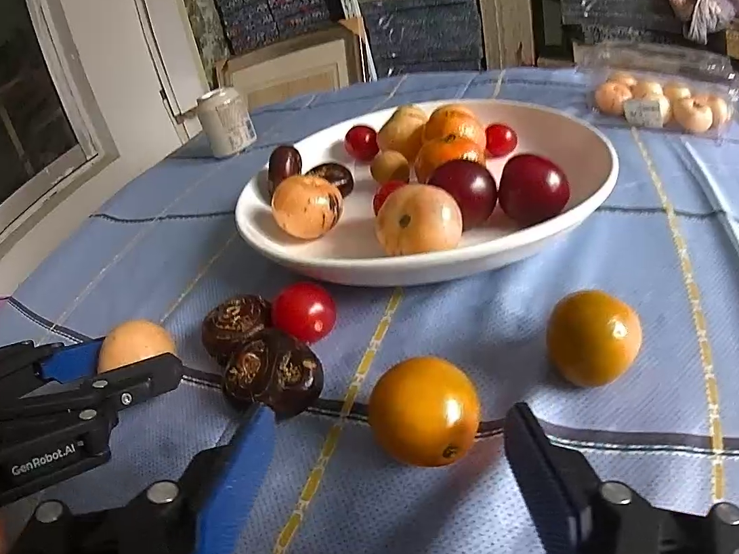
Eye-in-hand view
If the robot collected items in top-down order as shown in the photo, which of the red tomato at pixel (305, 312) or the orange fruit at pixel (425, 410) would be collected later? The orange fruit
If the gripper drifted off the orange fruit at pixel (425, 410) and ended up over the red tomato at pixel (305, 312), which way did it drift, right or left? Left
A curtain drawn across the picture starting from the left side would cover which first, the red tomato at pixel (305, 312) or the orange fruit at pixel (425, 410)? The red tomato
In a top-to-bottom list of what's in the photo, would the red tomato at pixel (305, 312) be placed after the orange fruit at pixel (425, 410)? No
